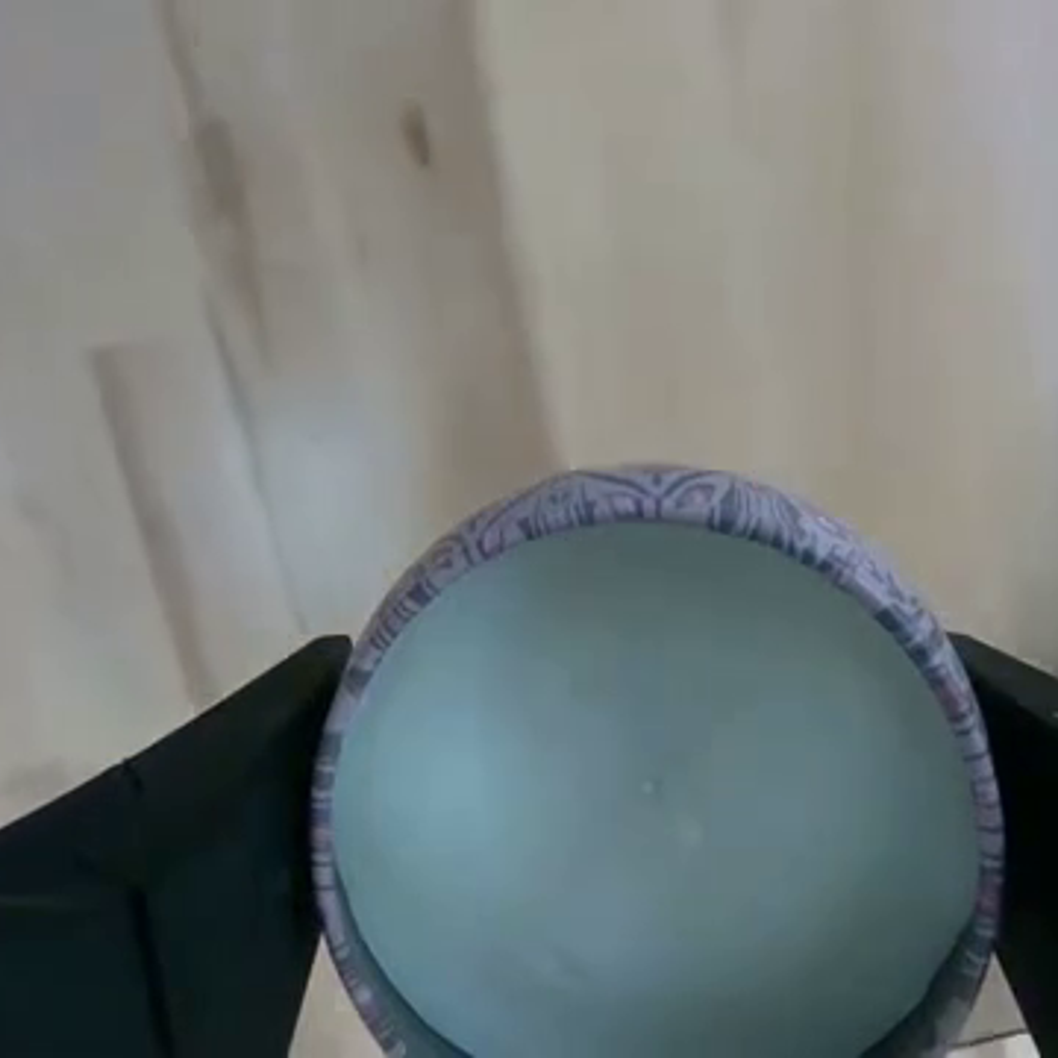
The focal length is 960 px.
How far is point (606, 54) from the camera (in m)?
0.190
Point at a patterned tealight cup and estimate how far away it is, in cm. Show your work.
Location: (659, 809)
Edge pixels: (318, 764), (988, 759)
Size in pixels = √((988 − 318)² + (764 − 759)²) = 670 px
Real size ≈ 5.5 cm
Depth = focal length × real size / size in pixels = 960 × 5.5 / 670 = 7.9 cm
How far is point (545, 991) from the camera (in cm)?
8.6
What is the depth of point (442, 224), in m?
0.333
